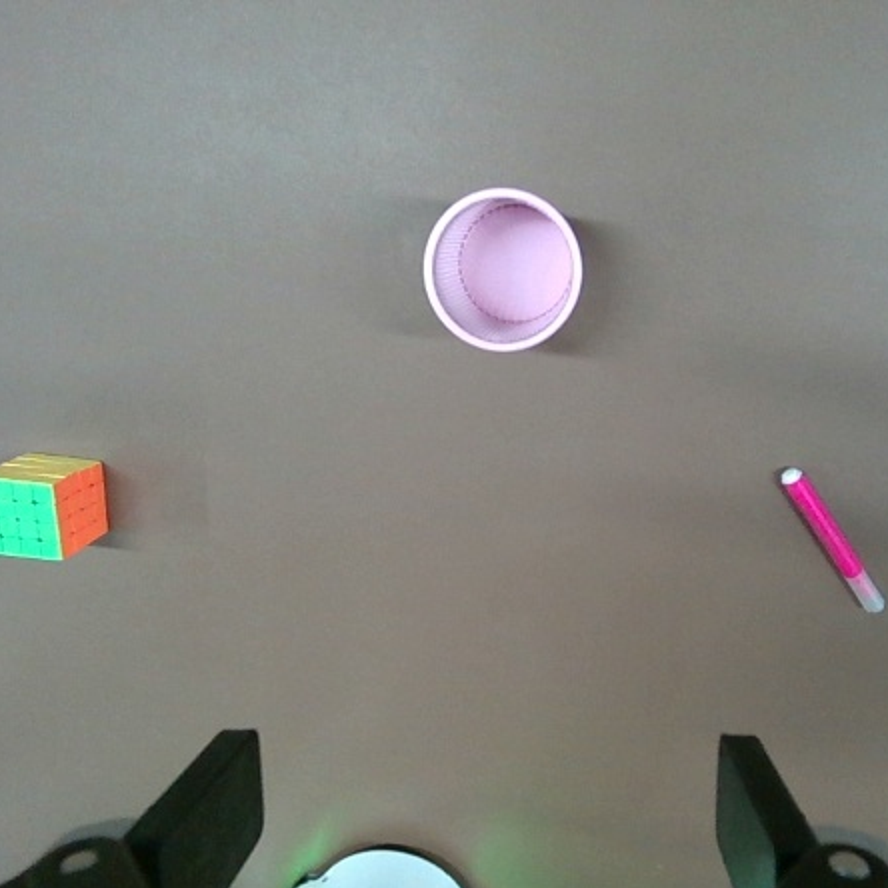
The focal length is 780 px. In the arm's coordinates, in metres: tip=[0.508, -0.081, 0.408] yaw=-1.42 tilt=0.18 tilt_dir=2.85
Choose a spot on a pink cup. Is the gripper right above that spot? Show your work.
Pink cup: at (503, 251)
Going straight down, the gripper lands at: (568, 430)
Error right in the image ≈ -0.042 m
Error up in the image ≈ 0.126 m
Image right, in the arm's axes = (cos(yaw), sin(yaw)) = (cos(-1.42), sin(-1.42)) = (0.150, -0.989)
Image up, in the arm's axes = (-sin(yaw), cos(yaw)) = (0.989, 0.150)
Move = error right · image right + error up · image up = -0.042 · (0.150, -0.989) + 0.126 · (0.989, 0.150) = (0.118, 0.060) m
New position = tip + move = (0.508, -0.081) + (0.118, 0.060) = (0.626, -0.021) m
Distance to move = √(0.118² + 0.060²) = 0.132 m
Lined up (within 0.02 m)? 0.132 ≥ 0.02, so no
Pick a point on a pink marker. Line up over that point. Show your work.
Pink marker: at (797, 485)
Going straight down, the gripper lands at: (568, 430)
Error right in the image ≈ 0.165 m
Error up in the image ≈ -0.040 m
Image right, in the arm's axes = (cos(yaw), sin(yaw)) = (cos(-1.42), sin(-1.42)) = (0.150, -0.989)
Image up, in the arm's axes = (-sin(yaw), cos(yaw)) = (0.989, 0.150)
Move = error right · image right + error up · image up = 0.165 · (0.150, -0.989) + (-0.040) · (0.989, 0.150) = (-0.015, -0.169) m
New position = tip + move = (0.508, -0.081) + (-0.015, -0.169) = (0.493, -0.250) m
Distance to move = √((-0.015)² + (-0.169)²) = 0.170 m
Lined up before moving (within 0.02 m)? 0.170 ≥ 0.02, so no
